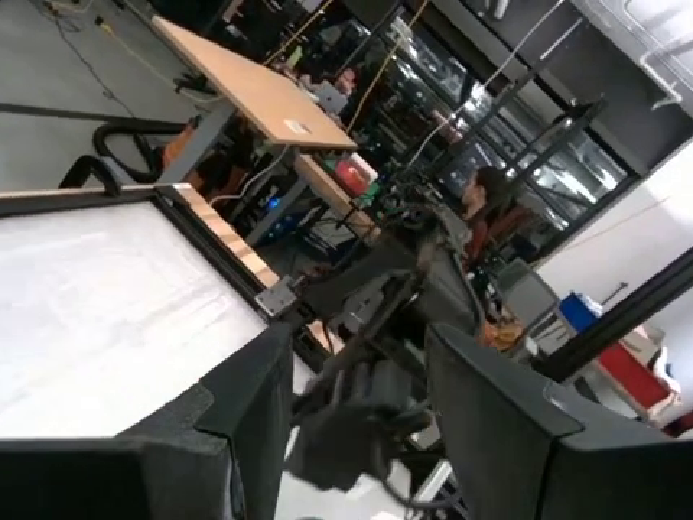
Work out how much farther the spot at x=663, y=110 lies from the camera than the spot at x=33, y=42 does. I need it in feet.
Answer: 2.3
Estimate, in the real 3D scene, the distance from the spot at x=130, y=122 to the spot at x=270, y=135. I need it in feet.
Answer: 6.1
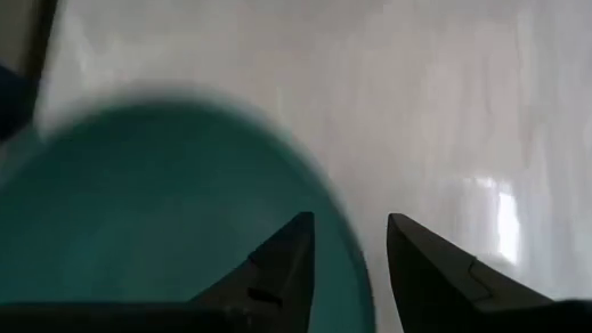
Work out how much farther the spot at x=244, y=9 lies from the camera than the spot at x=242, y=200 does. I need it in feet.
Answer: 0.2
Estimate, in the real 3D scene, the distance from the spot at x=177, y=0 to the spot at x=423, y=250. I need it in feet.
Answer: 0.7
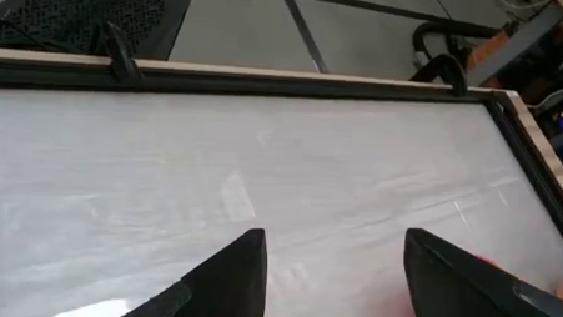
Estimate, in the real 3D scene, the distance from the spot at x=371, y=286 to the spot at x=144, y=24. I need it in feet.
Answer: 2.5
